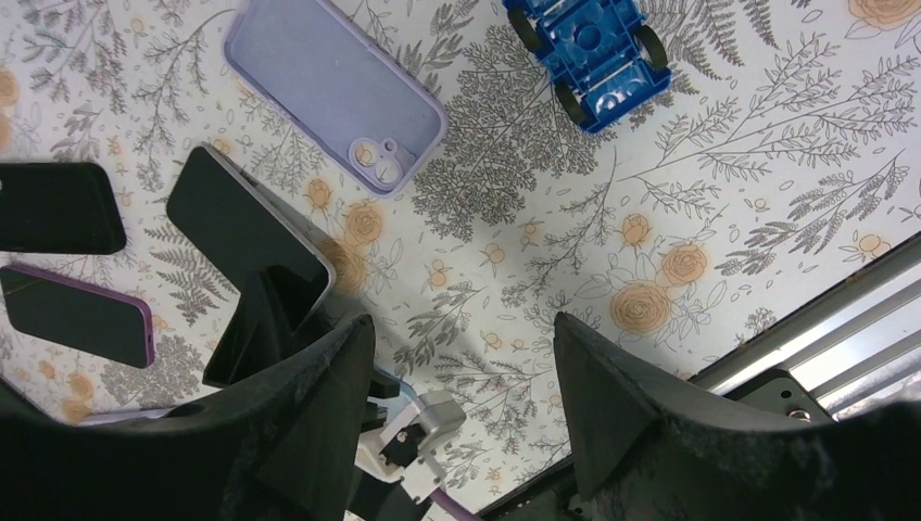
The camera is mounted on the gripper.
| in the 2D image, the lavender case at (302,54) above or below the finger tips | above |
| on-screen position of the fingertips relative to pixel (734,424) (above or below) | above |
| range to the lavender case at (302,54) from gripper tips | 0.247m |
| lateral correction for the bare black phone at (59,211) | left |
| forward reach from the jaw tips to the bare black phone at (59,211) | 0.203m |
